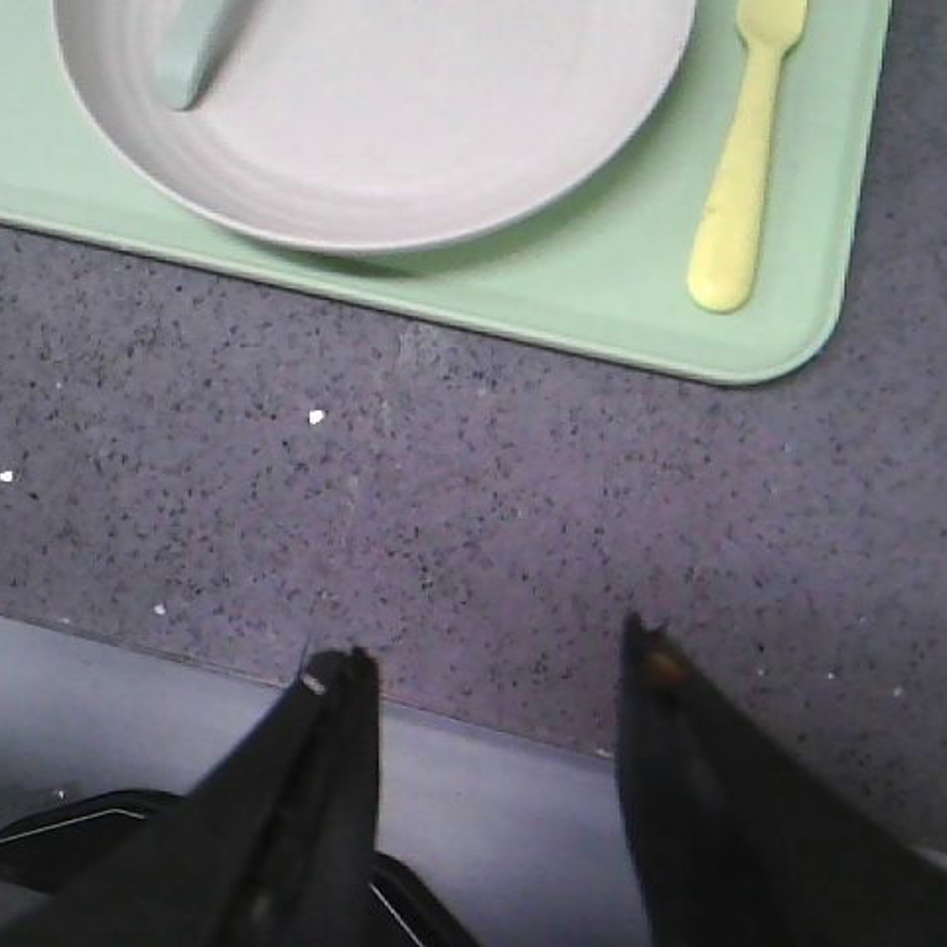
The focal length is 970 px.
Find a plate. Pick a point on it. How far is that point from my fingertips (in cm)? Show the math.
Where the fingertips would meet: at (500, 717), depth ≈ 11.7 cm
Plate: at (360, 127), depth ≈ 34.8 cm
Ahead = object depth - fingertip depth = 34.8 - 11.7 = 23.1 cm
Right of the fingertips ≈ -4.4 cm
Down from the fingertips ≈ -14.7 cm
Straight-line distance = √(ahead² + right² + down²) = √(23.1² + (-4.4)² + (-14.7)²) = 27.7 cm
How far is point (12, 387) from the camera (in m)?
0.330
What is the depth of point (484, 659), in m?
0.302
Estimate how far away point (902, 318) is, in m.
0.328
